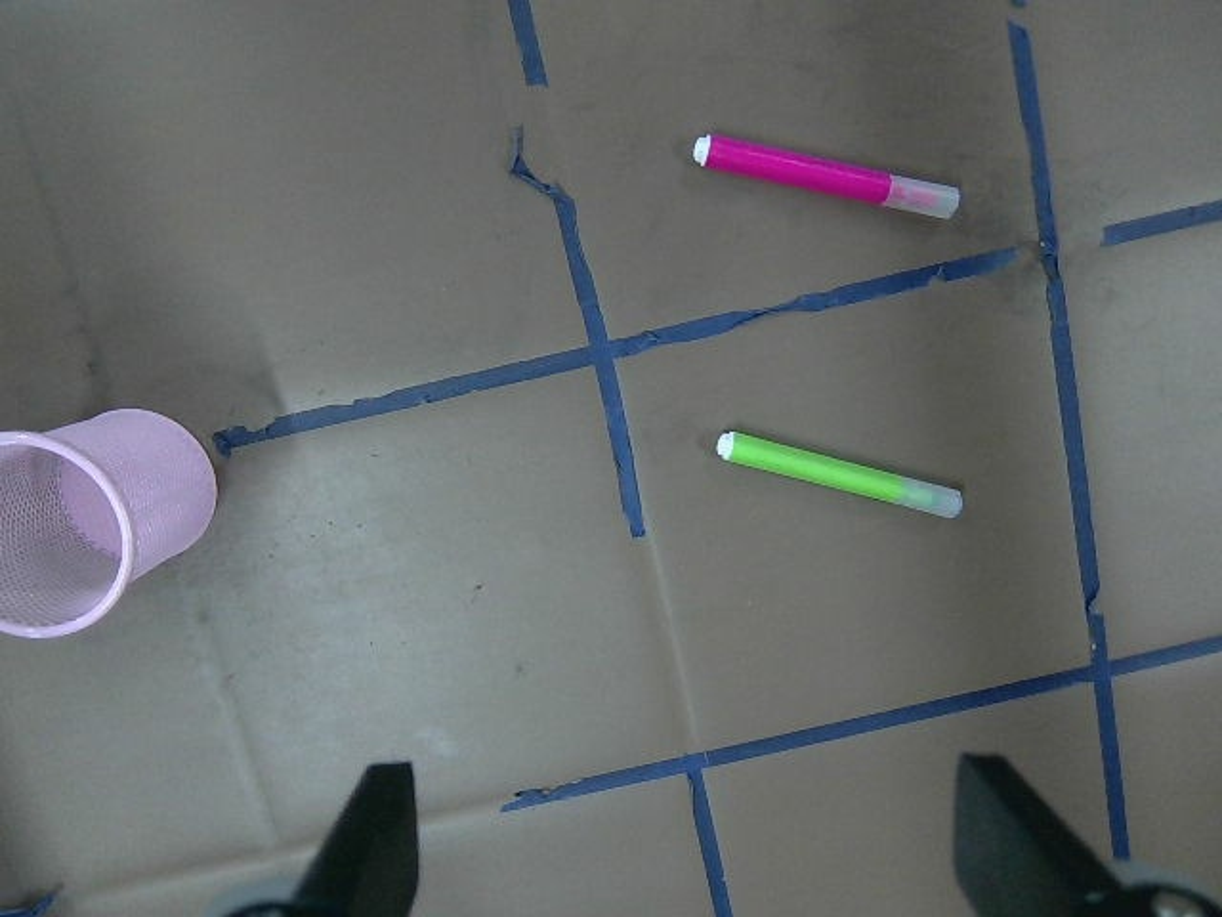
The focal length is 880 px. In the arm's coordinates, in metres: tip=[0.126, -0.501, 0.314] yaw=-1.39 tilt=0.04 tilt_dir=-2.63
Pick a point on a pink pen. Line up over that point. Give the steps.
Pink pen: pixel (722, 153)
Where the gripper would land: (631, 491)
Offset right in the picture ≈ 0.047 m
Offset up in the picture ≈ 0.170 m
Picture right, in the arm's axes = (cos(yaw), sin(yaw)) = (cos(-1.39), sin(-1.39)) = (0.180, -0.984)
Picture up, in the arm's axes = (-sin(yaw), cos(yaw)) = (0.984, 0.180)
Move = offset right * picture right + offset up * picture up = 0.047 * (0.180, -0.984) + 0.170 * (0.984, 0.180) = (0.176, -0.016) m
New position = tip + move = (0.126, -0.501) + (0.176, -0.016) = (0.302, -0.517) m
Distance to move = sqrt(0.176^2 + (-0.016)^2) = 0.177 m
Already lined up (within 0.02 m)? 0.177 >= 0.02, so no
